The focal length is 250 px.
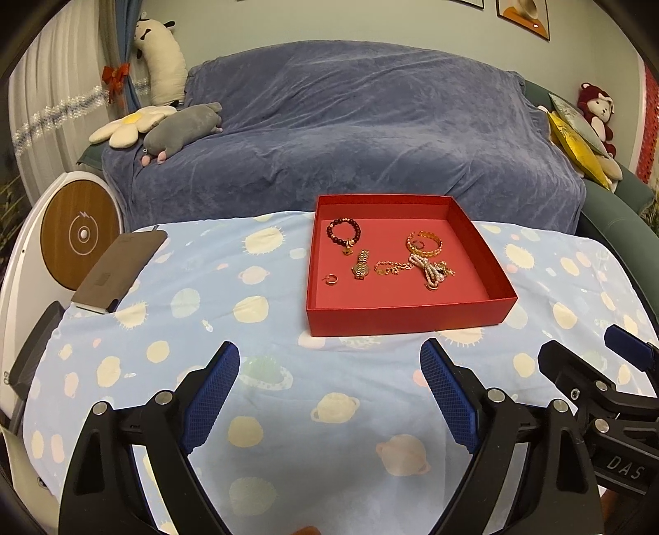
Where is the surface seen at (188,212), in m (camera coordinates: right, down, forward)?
(-0.568, -0.257, 0.880)

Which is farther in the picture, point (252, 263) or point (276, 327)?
point (252, 263)

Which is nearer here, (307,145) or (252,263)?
(252,263)

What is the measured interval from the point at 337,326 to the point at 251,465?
16.4cm

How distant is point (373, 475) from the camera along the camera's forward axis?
0.546 ft

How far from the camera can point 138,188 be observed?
2.702ft

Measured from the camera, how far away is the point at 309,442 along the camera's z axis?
0.192 m

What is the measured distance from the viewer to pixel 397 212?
42.5 centimetres

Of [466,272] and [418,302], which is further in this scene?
[466,272]

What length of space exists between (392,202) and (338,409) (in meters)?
0.335

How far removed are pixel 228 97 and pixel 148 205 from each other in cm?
75.5

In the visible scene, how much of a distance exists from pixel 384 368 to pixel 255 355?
0.137 metres

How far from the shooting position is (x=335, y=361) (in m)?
0.252

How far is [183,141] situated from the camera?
87.5 centimetres

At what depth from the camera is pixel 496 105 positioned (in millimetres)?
917

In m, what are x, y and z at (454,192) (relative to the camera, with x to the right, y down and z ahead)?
(0.431, -0.295, 0.786)

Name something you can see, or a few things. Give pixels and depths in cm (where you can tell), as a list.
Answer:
- gold watch (361, 266): 34.4 cm
- tangled pearl strand (431, 272)
- shallow red box (406, 319): 25.2 cm
- gold bangle (425, 244)
- dark beaded bracelet (343, 233)
- small hoop earring (330, 280)

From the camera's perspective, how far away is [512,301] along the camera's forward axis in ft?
0.775
